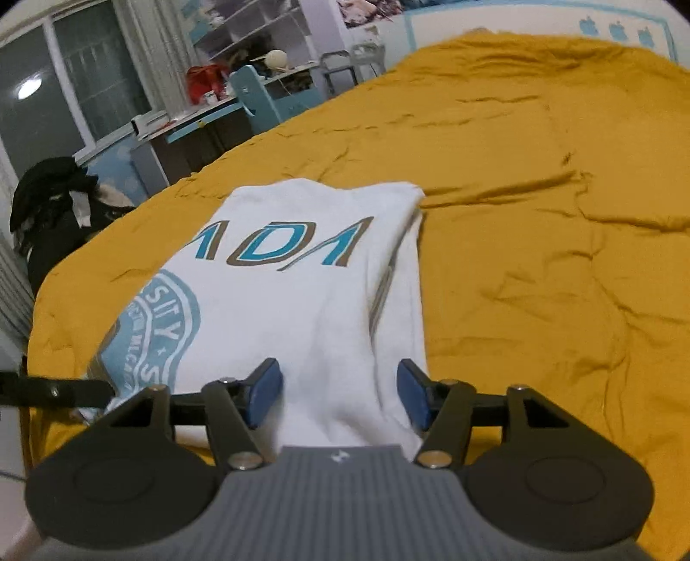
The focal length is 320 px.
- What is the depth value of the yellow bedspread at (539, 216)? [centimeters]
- I'd say 23.5 centimeters.
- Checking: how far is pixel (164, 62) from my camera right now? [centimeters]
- Its depth is about 210.5 centimeters.
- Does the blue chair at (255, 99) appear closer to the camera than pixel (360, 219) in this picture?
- No
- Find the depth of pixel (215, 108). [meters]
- Looks like 1.968 meters.
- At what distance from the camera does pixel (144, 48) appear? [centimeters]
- I'd say 188.9 centimeters.
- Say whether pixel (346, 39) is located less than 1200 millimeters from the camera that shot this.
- No
